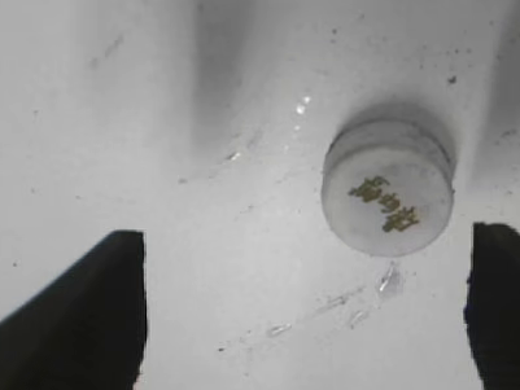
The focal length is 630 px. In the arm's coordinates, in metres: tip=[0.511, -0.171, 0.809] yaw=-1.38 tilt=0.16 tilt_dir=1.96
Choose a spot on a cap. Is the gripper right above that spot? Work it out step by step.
Cap: at (389, 188)
Where the gripper would land: (323, 213)
Gap right in the image ~ 0.014 m
Gap up in the image ~ 0.008 m
Image right, in the arm's axes = (cos(yaw), sin(yaw)) = (cos(-1.38), sin(-1.38)) = (0.190, -0.982)
Image up, in the arm's axes = (-sin(yaw), cos(yaw)) = (0.982, 0.190)
Move = gap right * image right + gap up * image up = 0.014 * (0.190, -0.982) + 0.008 * (0.982, 0.190) = (0.011, -0.012) m
Target = tip + move = (0.511, -0.171) + (0.011, -0.012) = (0.522, -0.183) m
Distance to move = sqrt(0.011**2 + (-0.012)**2) = 0.016 m
Lined up (within 0.02 m)? 0.016 < 0.02, so yes
